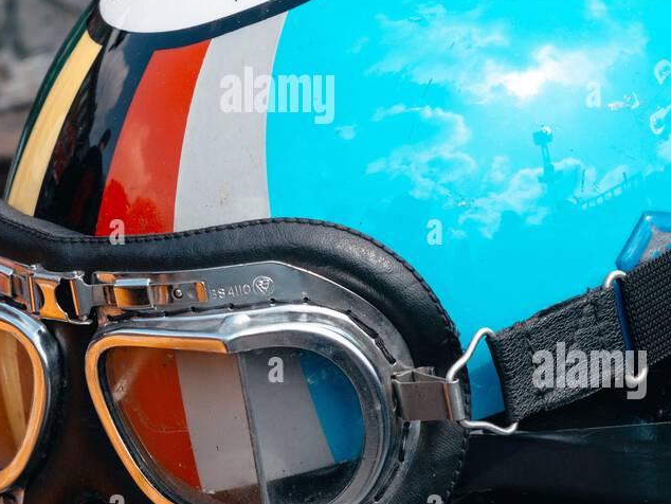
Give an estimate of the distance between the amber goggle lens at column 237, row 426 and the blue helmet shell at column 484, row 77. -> 11.9 cm.
